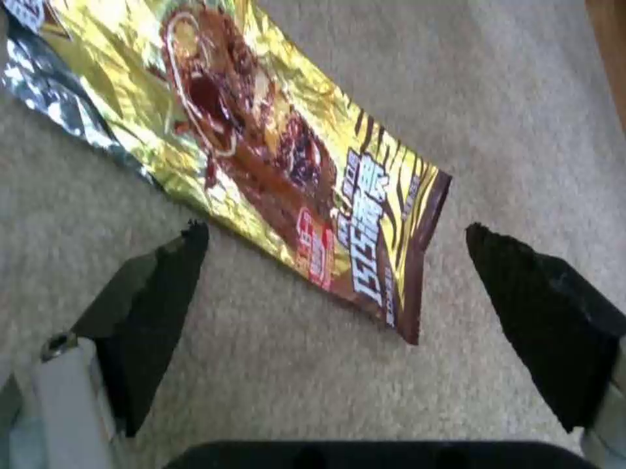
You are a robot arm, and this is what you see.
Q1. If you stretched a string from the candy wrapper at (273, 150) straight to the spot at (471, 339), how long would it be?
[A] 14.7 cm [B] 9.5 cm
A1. A

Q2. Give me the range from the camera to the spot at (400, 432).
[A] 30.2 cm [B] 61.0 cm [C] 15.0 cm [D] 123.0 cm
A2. C

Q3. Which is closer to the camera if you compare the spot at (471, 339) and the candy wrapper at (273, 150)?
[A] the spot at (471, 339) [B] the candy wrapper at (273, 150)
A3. B

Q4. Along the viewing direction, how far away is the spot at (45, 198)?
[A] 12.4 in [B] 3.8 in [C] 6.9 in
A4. B

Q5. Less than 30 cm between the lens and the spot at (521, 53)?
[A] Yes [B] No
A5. B

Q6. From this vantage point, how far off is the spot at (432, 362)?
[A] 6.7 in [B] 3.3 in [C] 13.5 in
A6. A

